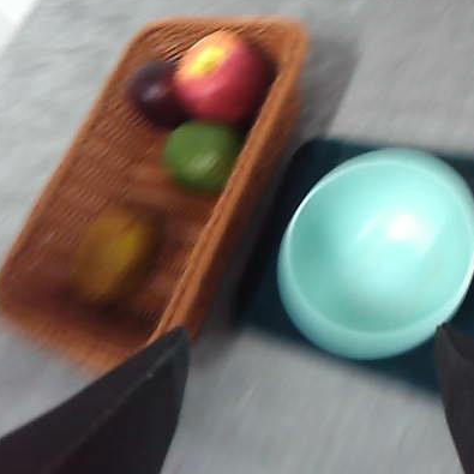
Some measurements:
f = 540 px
> Between the brownish-yellow fruit and the brown wicker basket @ (112,166), which is tinier in actual size?
The brownish-yellow fruit
> is the brownish-yellow fruit down or up from the brown wicker basket @ (112,166) in the photo? one word answer
Down
> Tell me whether the bowl @ (378,253) needs to go down or up in the image to reach the green fruit @ (202,149).
Up
